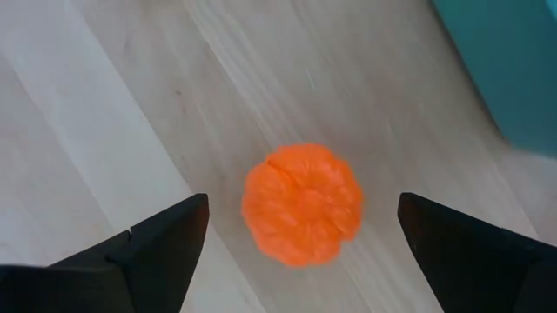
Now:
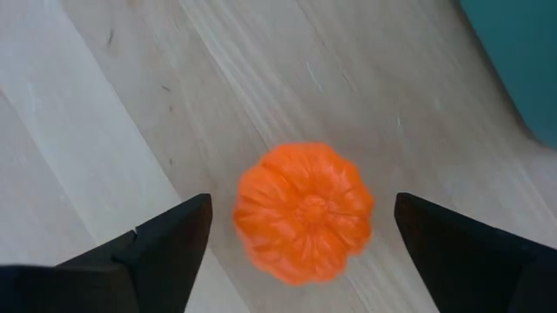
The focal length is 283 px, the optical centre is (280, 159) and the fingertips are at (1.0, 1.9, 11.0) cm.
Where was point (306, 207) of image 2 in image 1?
[305, 200]
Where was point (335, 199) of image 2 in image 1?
[330, 193]
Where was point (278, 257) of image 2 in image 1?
[281, 243]
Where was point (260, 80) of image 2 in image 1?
[263, 84]
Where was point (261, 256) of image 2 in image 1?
[266, 242]
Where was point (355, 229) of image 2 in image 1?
[347, 218]
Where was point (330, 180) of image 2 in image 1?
[326, 177]
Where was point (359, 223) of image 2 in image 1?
[351, 213]
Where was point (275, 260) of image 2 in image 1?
[279, 246]
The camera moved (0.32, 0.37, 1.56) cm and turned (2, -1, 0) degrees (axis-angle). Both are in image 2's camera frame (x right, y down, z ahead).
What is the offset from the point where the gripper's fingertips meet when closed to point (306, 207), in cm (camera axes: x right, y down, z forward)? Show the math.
Match in image 1: (305, 200)
Lens distortion: small
With the camera's turn undone = (305, 200) rotated by (-2, 1, 0) degrees = (310, 210)
Disparity in x = 310 − 306 = 4 px, too small to triangulate
Estimated depth ≈ 9.1 cm
Right of the camera = (x − centre x) × depth / focal length = (306 − 280) × 9.1 / 283 = 0.8 cm
Down from the camera = (y − centre y) × depth / focal length = (207 − 159) × 9.1 / 283 = 1.5 cm
Offset = (right, down, depth) − fingertips = (0.8, 1.5, 9.1) − (1.0, 1.9, 11.0) = (-0.2, -0.4, -1.9) cm
Would the fingertips close on that exact spot? yes
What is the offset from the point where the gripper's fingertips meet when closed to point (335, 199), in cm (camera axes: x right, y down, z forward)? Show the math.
Match in image 1: (330, 193)
Lens distortion: small
With the camera's turn undone = (330, 193) rotated by (-2, 1, 0) degrees = (335, 203)
Disparity in y = 203 − 199 = 4 px, too small to triangulate
Estimated depth ≈ 9.2 cm
Right of the camera = (x − centre x) × depth / focal length = (335 − 280) × 9.2 / 283 = 1.8 cm
Down from the camera = (y − centre y) × depth / focal length = (199 − 159) × 9.2 / 283 = 1.3 cm
Offset = (right, down, depth) − fingertips = (1.8, 1.3, 9.2) − (1.0, 1.9, 11.0) = (0.8, -0.6, -1.8) cm
Would the fingertips close on that exact spot? maybe
